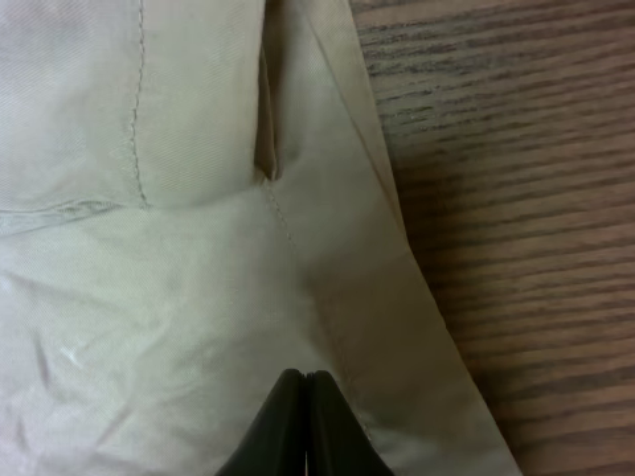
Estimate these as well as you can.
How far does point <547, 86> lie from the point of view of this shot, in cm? 10.9 cm
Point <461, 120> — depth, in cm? 11.2 cm
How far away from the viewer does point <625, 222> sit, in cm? 11.1 cm
